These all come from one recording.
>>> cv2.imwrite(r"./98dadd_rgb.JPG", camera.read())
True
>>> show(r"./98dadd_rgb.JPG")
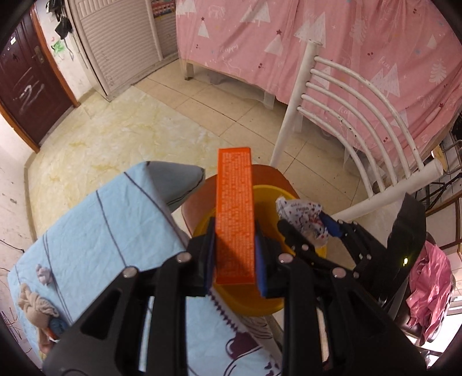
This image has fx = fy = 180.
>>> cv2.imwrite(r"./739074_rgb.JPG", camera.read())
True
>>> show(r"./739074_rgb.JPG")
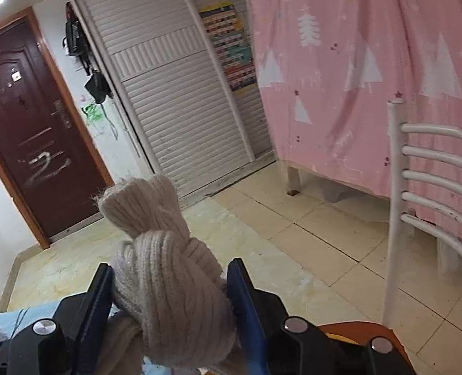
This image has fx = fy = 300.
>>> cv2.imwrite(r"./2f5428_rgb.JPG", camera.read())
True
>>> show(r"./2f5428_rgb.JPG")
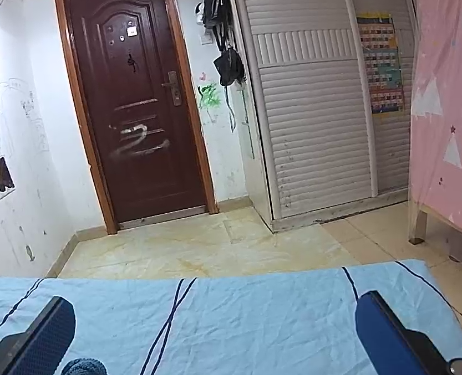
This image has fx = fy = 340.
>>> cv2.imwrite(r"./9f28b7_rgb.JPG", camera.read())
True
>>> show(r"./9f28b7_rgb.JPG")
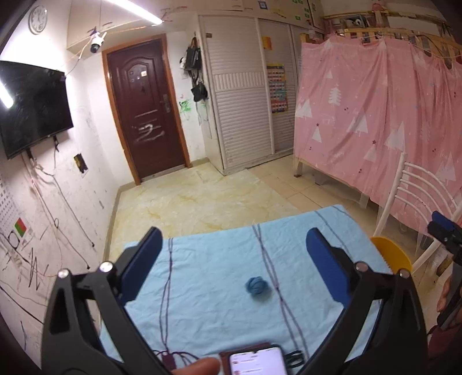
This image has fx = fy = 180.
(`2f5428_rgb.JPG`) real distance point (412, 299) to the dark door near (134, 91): 247.3 centimeters
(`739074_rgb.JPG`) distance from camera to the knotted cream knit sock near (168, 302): 8.8 centimeters
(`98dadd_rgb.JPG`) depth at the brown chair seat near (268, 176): 59.3 centimeters
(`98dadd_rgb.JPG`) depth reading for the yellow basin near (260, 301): 24.3 centimeters
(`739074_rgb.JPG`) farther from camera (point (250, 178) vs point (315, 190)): point (250, 178)
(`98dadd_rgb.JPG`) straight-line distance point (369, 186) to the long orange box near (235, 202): 34.9 centimeters
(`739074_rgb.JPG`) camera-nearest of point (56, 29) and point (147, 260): point (147, 260)
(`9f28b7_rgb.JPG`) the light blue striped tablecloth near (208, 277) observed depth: 30.2 centimeters
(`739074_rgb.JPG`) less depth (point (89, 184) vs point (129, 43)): point (129, 43)
